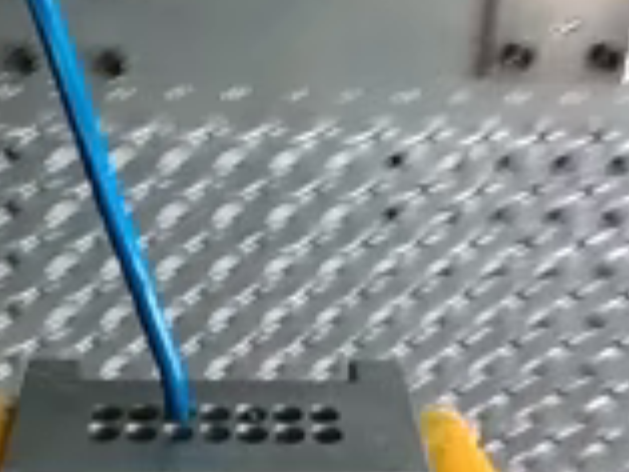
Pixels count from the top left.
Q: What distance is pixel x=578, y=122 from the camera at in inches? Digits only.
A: 17.5
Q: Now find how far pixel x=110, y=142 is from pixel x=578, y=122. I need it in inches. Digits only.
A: 6.6
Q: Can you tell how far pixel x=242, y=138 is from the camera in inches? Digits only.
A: 16.9
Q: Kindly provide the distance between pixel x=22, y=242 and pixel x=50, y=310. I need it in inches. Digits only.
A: 1.1
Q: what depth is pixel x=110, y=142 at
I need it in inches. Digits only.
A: 16.7
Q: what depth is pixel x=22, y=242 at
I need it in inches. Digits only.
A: 17.0
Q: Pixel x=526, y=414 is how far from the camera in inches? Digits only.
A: 19.0
